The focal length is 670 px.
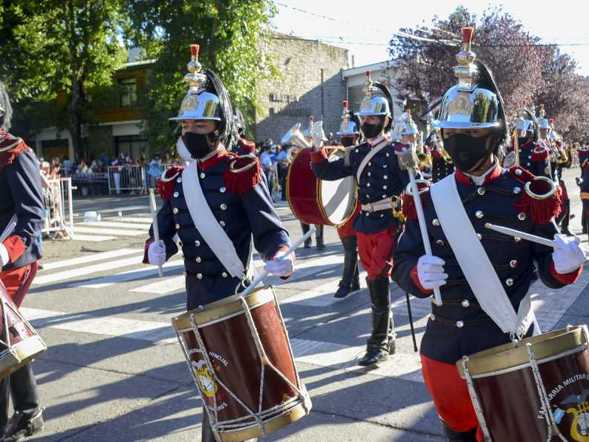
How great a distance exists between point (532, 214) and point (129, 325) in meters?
5.58

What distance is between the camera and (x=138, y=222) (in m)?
18.8

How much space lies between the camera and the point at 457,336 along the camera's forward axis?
9.55 feet

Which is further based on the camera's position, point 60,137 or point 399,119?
point 60,137

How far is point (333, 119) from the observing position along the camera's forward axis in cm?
3879

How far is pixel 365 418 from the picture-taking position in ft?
15.3

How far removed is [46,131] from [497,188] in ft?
143

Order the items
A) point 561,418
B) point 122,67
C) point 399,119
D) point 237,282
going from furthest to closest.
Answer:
point 122,67, point 399,119, point 237,282, point 561,418

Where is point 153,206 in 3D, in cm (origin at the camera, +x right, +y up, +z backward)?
(-91, 10, -434)

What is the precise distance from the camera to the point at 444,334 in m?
2.96

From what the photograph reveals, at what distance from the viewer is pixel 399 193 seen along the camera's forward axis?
20.1 feet

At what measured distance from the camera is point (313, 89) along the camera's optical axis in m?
38.6

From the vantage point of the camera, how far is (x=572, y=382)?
91.7 inches

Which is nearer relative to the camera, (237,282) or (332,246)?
(237,282)

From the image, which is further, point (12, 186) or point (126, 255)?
point (126, 255)

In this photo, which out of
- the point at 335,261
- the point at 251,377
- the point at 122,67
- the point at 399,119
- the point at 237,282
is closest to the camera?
the point at 251,377

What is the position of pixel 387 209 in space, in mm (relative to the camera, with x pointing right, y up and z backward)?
(830, 98, -6043)

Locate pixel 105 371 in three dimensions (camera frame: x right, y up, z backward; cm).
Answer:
(-167, -133, -591)

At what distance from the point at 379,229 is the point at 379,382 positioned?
4.52ft

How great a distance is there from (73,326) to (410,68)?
25344 mm

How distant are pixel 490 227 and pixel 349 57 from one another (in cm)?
4044

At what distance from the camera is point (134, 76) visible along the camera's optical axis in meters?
38.3

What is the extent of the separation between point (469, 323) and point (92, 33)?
3349 centimetres
